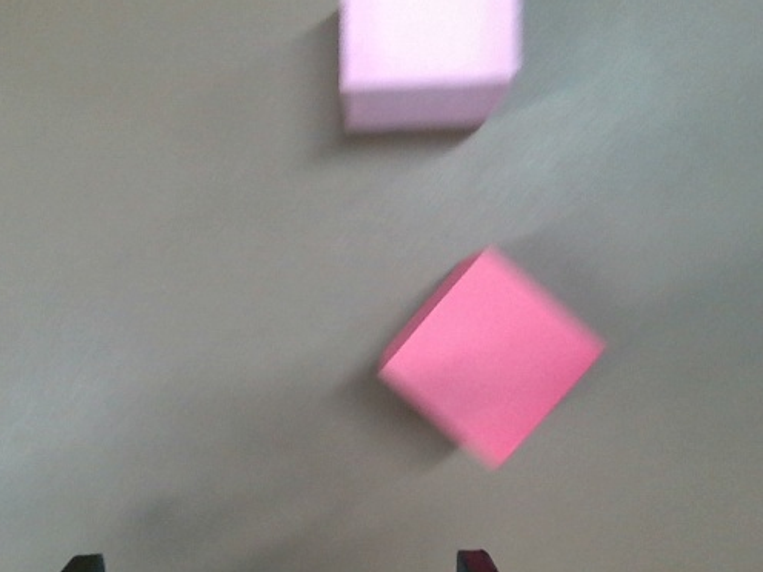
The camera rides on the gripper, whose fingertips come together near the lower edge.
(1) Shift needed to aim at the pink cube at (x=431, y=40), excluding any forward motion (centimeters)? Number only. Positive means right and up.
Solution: +5.1, +16.3
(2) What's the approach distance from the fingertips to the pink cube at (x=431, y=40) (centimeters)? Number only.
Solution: 7.1
